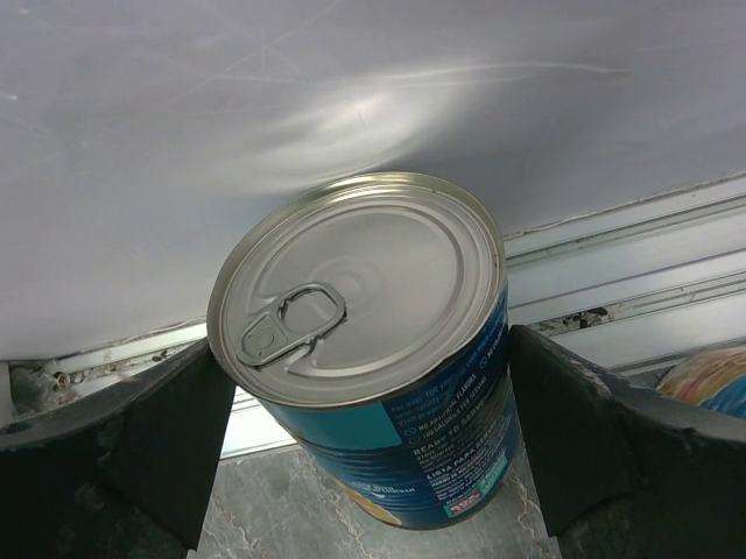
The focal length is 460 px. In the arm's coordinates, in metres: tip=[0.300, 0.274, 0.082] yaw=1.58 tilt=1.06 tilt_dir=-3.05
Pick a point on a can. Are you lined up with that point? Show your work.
Can: at (358, 313)
Going straight down, the gripper lands at: (372, 337)
Error right in the image ≈ 0.001 m
Error up in the image ≈ 0.004 m
Image right, in the arm's axes = (cos(yaw), sin(yaw)) = (cos(1.58), sin(1.58)) = (-0.009, 1.000)
Image up, in the arm's axes = (-sin(yaw), cos(yaw)) = (-1.000, -0.009)
Move = error right × image right + error up × image up = 0.001 × (-0.009, 1.000) + 0.004 × (-1.000, -0.009) = (-0.004, 0.001) m
Goal = tip + move = (0.300, 0.274) + (-0.004, 0.001) = (0.296, 0.275) m
Distance to move = √((-0.004)² + 0.001²) = 0.004 m
Lined up (within 0.02 m)? 0.004 < 0.02, so yes
